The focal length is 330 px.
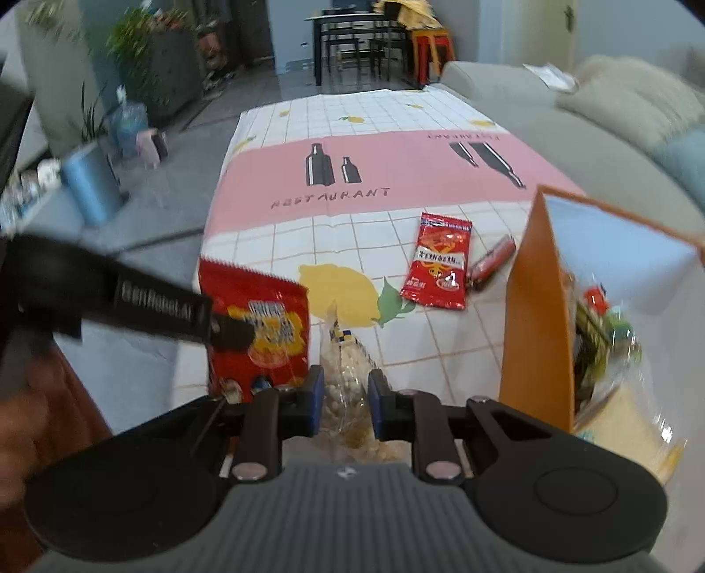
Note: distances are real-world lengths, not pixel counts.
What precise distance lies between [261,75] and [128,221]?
139.07 inches

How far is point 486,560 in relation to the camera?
3.3 centimetres

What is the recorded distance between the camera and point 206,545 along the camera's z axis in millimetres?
34

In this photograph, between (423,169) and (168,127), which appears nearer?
(423,169)

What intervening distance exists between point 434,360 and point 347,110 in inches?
27.46

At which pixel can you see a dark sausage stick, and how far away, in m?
[491, 262], 0.305 m

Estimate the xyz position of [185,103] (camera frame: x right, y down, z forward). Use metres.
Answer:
(-1.659, -1.965, 2.619)

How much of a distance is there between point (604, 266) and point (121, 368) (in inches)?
40.25

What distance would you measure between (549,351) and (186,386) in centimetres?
27.6

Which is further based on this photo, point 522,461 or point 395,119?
point 395,119

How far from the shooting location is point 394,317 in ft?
0.959

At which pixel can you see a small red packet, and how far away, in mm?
[441, 265], 322 mm

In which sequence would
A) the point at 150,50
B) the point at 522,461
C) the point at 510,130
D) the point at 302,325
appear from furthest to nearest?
the point at 150,50 > the point at 510,130 > the point at 302,325 > the point at 522,461

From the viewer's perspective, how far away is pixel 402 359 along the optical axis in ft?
0.864

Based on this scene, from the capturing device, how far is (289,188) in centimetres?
46.2

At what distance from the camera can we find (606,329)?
21.5cm

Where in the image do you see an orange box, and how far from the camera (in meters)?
(533,318), 0.193 meters

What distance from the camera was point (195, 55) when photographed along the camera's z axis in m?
2.705

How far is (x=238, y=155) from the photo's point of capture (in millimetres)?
584

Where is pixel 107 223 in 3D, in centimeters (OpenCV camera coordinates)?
(-120.0, -36.7, 128.8)
